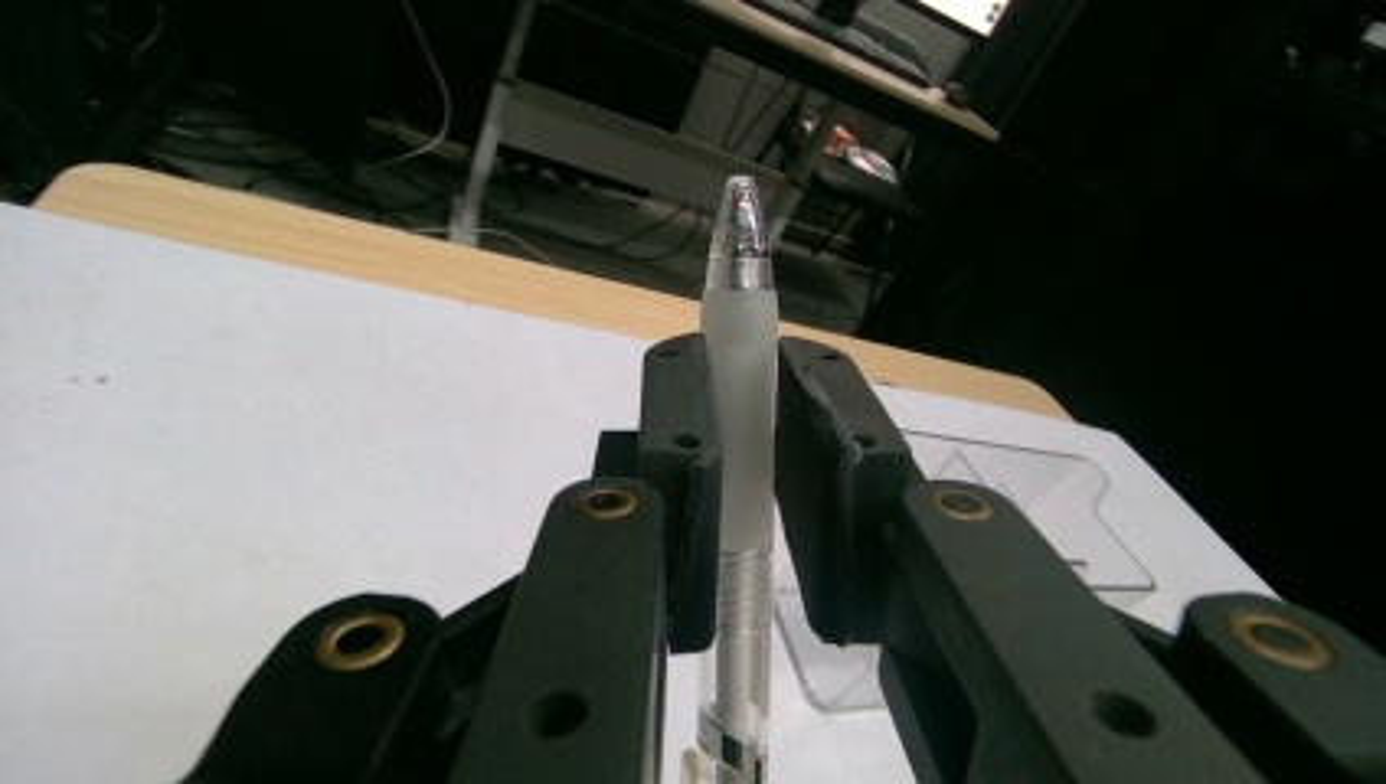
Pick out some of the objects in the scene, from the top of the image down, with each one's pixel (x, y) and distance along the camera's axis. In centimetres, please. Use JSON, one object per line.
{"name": "wooden desk", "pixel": [524, 115], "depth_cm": 158.3}
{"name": "wooden desk", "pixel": [132, 197], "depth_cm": 36.8}
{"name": "clear plastic tray", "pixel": [1060, 494], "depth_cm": 32.4}

